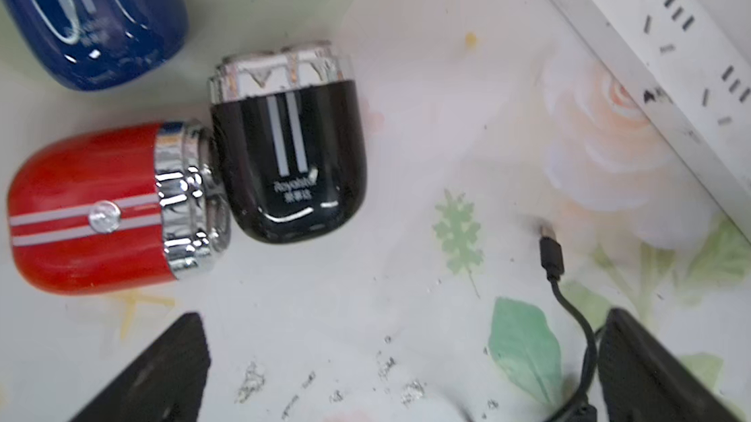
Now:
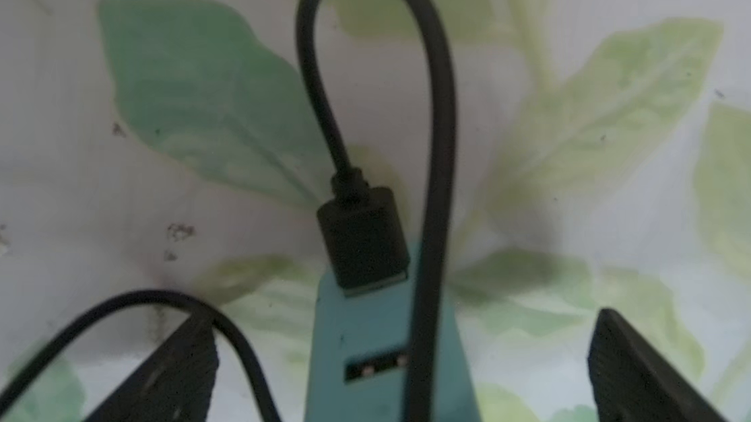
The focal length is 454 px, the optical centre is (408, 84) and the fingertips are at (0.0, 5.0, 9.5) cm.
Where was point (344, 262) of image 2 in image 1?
out of view
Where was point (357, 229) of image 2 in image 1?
out of view
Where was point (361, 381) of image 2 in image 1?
out of view
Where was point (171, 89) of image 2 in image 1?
[510, 338]
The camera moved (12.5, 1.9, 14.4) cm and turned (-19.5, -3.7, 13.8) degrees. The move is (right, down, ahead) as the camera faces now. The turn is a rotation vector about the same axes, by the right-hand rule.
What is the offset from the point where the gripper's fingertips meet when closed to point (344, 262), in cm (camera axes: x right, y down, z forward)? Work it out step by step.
In image 1: out of view, so can't triangulate
Depth by eye ≈ 9.3 cm
Right of the camera ≈ -1.3 cm
Down from the camera ≈ 3.4 cm
From the fingertips = (right, down, depth) - fingertips = (-1.3, 3.4, 9.3) - (0.0, 5.0, 9.5) = (-1.3, -1.6, -0.2) cm
Would the fingertips close on that exact spot? maybe
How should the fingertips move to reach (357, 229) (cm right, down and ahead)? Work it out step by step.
In image 1: out of view, so can't triangulate
Depth by eye ≈ 9.2 cm
Right of the camera ≈ -1.0 cm
Down from the camera ≈ 2.7 cm
From the fingertips = (right, down, depth) - fingertips = (-1.0, 2.7, 9.2) - (0.0, 5.0, 9.5) = (-1.0, -2.3, -0.3) cm
Would the fingertips close on that exact spot? no
